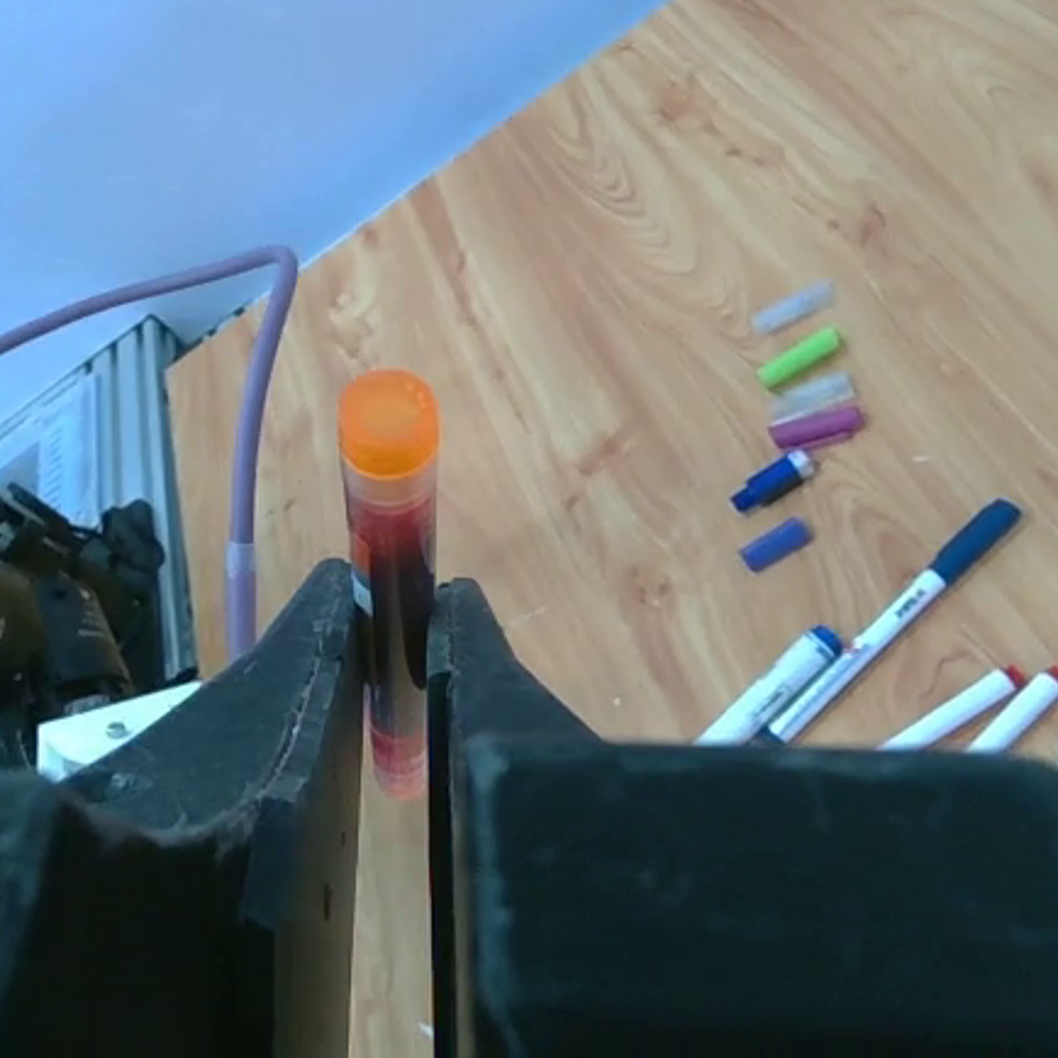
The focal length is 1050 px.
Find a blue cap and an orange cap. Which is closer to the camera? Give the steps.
Blue cap: at (778, 544), depth ~ 47.3 cm
Orange cap: at (386, 401), depth ~ 11.5 cm
Comparison: 11.5 < 47.3
Closer: orange cap
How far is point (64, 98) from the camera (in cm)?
75.3
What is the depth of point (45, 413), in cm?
91.7
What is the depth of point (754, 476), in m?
0.49
